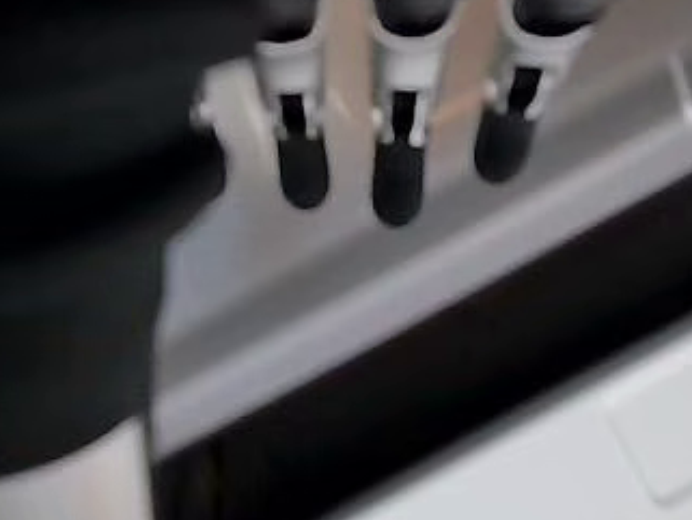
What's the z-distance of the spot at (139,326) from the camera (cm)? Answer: approx. 6.1 centimetres
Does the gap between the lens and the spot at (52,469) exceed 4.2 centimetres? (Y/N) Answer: Y
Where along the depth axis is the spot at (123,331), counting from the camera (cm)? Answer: approx. 5.9 centimetres
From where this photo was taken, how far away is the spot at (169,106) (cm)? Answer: approx. 5.3 centimetres
